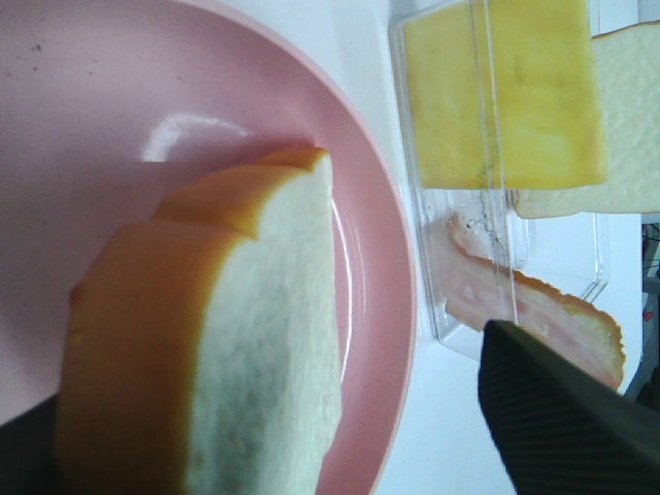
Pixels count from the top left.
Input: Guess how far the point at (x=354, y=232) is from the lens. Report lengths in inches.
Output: about 8.2 inches
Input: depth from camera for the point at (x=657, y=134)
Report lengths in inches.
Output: about 10.8 inches
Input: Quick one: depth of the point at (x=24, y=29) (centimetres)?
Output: about 11.8 centimetres
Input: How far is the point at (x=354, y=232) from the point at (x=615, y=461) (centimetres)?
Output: about 14.4 centimetres
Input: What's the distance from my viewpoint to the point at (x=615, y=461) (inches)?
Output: about 2.7 inches
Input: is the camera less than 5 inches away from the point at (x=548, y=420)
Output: yep
